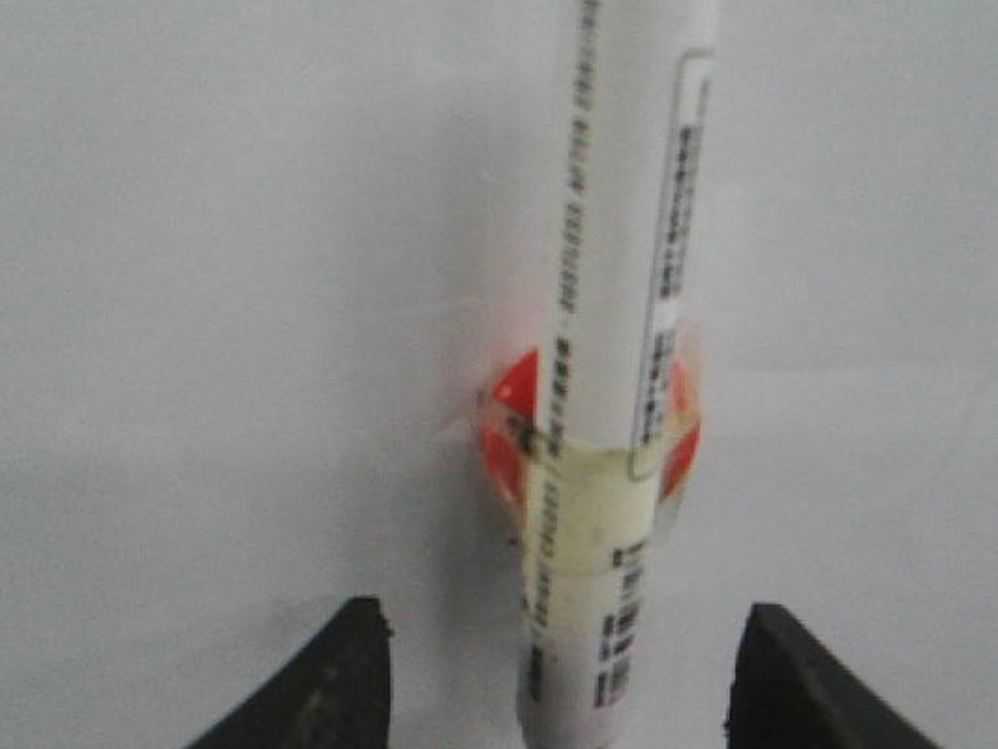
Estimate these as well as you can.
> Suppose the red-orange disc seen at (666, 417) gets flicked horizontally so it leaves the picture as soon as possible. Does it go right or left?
right
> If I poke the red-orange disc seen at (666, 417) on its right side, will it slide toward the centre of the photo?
yes
